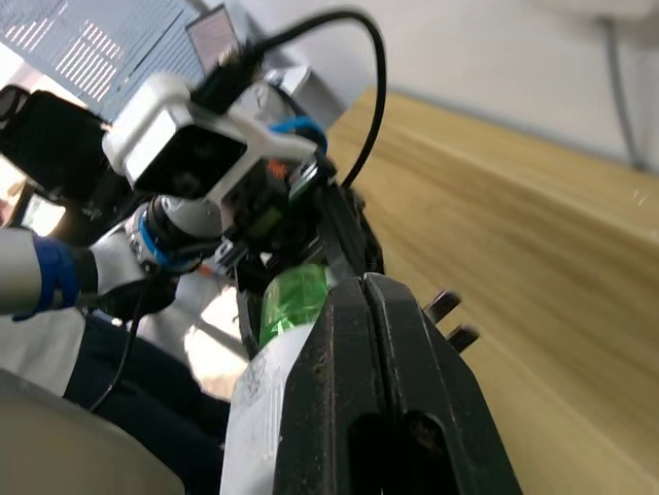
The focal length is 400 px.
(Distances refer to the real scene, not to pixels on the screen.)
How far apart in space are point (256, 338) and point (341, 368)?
123mm

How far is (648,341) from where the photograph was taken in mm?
291

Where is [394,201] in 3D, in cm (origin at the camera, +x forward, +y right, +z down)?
(53.0, 8.7, -5.8)

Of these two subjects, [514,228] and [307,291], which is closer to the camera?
[307,291]

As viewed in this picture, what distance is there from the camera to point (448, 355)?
68 millimetres

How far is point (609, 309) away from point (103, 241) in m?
0.43

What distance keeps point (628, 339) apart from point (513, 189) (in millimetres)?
188

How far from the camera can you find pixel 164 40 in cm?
138.5

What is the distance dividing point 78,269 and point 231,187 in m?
0.21

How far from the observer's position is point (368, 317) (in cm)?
7.5

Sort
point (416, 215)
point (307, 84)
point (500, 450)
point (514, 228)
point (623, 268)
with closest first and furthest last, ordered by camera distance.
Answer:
point (500, 450)
point (623, 268)
point (514, 228)
point (416, 215)
point (307, 84)

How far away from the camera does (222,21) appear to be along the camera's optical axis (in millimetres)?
1063

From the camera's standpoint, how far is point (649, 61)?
0.26 metres

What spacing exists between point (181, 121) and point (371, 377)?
127 mm

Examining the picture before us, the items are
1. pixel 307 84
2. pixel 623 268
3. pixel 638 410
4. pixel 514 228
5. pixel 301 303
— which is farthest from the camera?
pixel 307 84

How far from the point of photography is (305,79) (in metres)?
1.01

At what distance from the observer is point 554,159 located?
16.48 inches

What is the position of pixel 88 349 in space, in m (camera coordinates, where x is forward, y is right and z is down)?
(0.731, -0.442, 0.190)

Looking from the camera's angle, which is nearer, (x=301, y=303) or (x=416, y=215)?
(x=301, y=303)

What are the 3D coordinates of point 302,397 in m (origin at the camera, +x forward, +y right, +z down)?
(0.061, -0.004, 0.023)

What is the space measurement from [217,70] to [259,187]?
5.0 centimetres

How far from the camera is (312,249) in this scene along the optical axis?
195 millimetres
